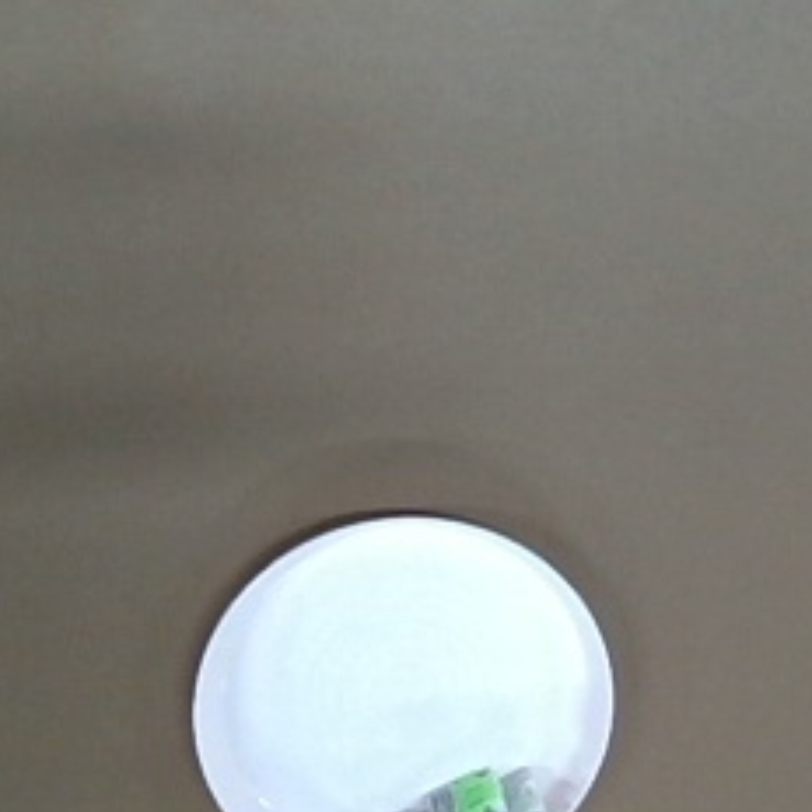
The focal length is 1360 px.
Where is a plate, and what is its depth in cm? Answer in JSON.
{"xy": [411, 649], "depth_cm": 60.4}
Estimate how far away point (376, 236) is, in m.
0.56
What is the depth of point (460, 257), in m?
0.56
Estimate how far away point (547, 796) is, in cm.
62.3
